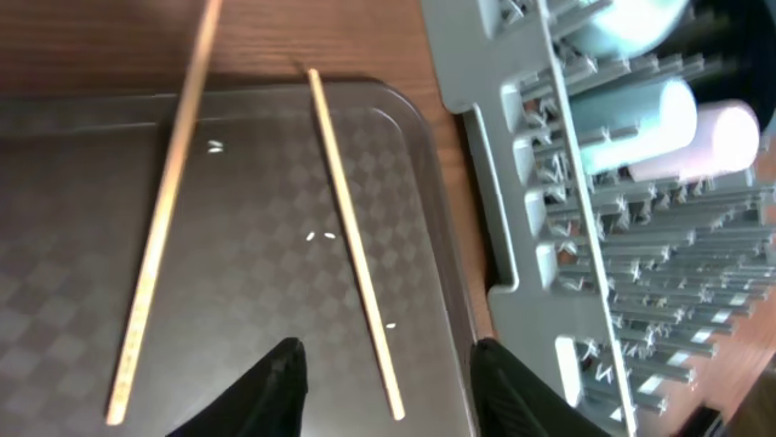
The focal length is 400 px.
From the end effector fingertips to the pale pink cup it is 0.387m.
